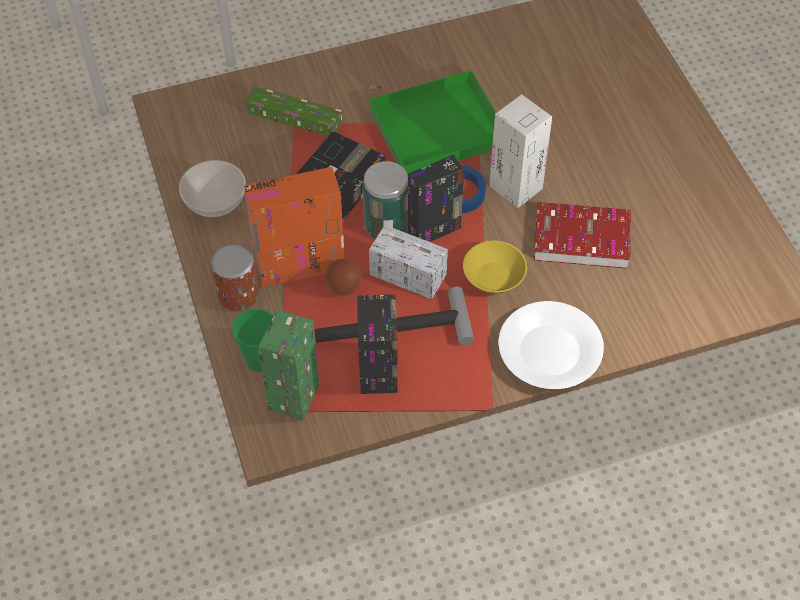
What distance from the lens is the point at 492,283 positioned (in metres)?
2.412

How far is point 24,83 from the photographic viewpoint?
3675mm

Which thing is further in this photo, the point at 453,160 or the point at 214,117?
the point at 214,117

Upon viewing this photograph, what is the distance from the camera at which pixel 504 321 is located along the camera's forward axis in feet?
7.783

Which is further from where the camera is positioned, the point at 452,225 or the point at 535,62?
the point at 535,62

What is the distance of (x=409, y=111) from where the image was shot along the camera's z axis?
2658 millimetres

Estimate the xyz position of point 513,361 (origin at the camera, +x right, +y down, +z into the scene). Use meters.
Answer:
(0.199, 0.108, 2.307)

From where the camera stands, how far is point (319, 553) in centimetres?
286.6

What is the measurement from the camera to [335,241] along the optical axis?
236.0cm

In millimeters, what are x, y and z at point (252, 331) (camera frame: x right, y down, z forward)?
(-258, 55, 2306)

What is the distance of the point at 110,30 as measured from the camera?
149.41 inches

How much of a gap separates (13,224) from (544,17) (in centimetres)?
147.9

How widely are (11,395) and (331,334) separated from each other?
1.116 m

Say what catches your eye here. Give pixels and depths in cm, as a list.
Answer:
- box [408,261]: 234.8 cm
- plate [551,345]: 233.8 cm

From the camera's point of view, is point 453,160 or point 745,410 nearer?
point 453,160

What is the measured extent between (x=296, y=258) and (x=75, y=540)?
95.0 cm

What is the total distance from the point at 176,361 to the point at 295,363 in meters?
1.110

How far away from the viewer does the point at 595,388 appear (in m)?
3.103
